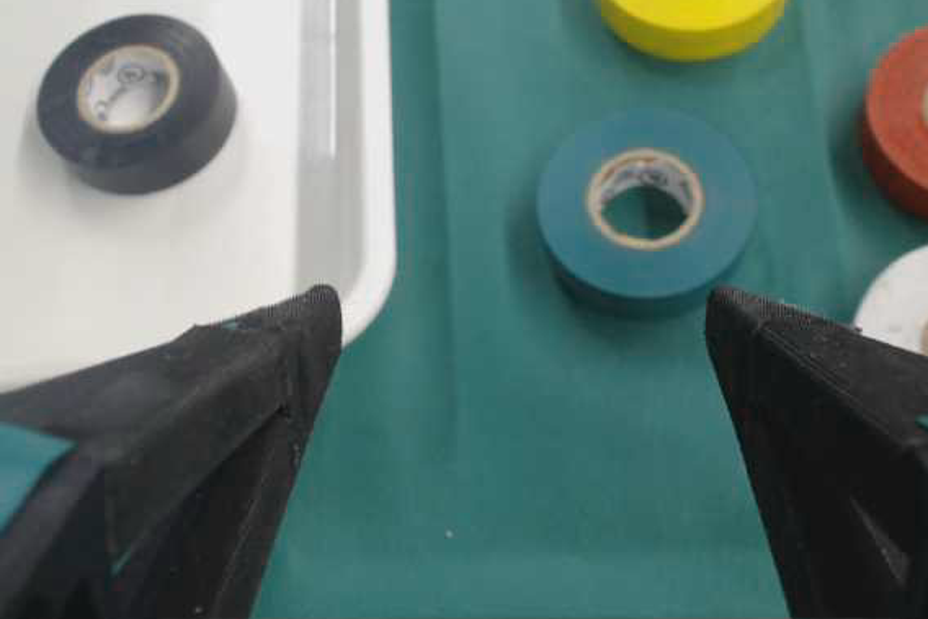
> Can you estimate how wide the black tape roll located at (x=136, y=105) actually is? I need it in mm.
approximately 64 mm
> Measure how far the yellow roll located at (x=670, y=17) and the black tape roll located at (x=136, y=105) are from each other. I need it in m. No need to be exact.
approximately 0.20 m
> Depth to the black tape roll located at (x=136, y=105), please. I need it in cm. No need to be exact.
approximately 39 cm
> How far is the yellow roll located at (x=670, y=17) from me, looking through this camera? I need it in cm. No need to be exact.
approximately 37 cm
